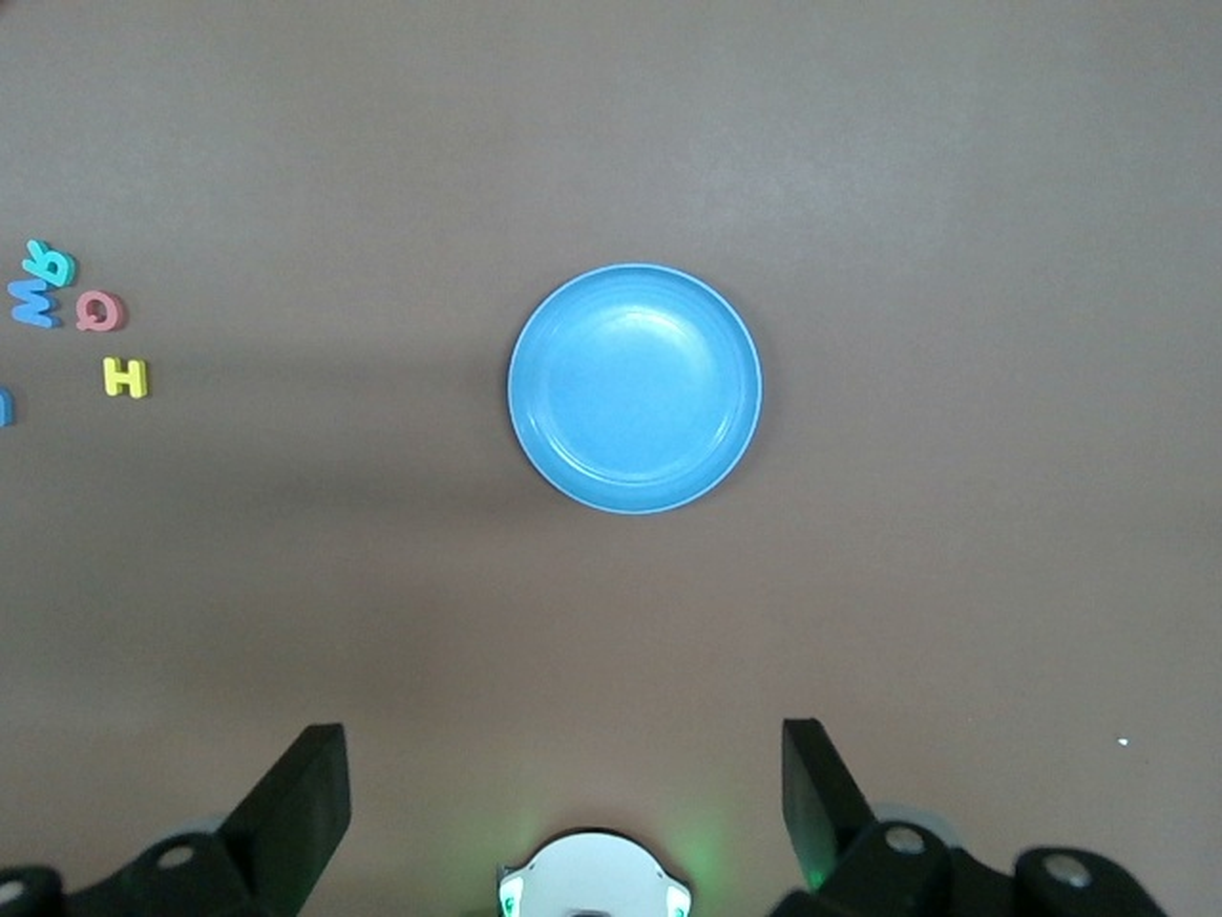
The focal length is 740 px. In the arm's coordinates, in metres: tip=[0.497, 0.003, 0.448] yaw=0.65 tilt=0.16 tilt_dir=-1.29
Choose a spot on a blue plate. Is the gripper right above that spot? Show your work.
Blue plate: pixel (634, 367)
Spot straight below the gripper: (626, 392)
Gap right in the picture ≈ 0.007 m
Gap up in the picture ≈ 0.020 m
Picture right, in the arm's axes = (cos(yaw), sin(yaw)) = (cos(0.65), sin(0.65)) = (0.796, 0.605)
Picture up, in the arm's axes = (-sin(yaw), cos(yaw)) = (-0.605, 0.796)
Move = gap right × picture right + gap up × picture up = 0.007 × (0.796, 0.605) + 0.020 × (-0.605, 0.796) = (-0.007, 0.020) m
Goal = tip + move = (0.497, 0.003) + (-0.007, 0.020) = (0.490, 0.023) m
Distance to move = √((-0.007)² + 0.020²) = 0.021 m
Lined up (within 0.02 m)? 0.021 ≥ 0.02, so no
